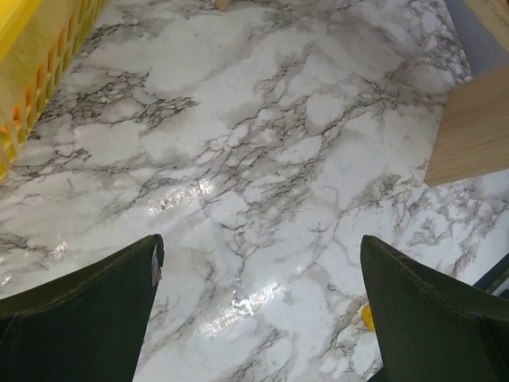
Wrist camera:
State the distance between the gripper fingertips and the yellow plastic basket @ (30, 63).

roughly 17 cm

